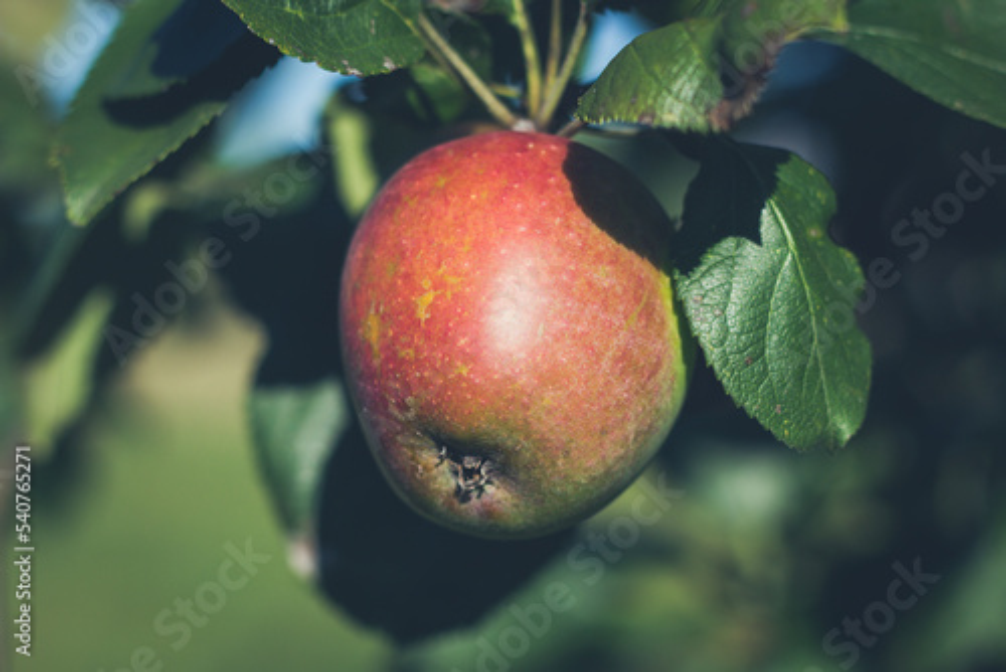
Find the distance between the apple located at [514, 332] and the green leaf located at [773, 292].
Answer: 50 millimeters
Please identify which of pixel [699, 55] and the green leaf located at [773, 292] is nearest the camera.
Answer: pixel [699, 55]
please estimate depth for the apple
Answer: 223 millimeters
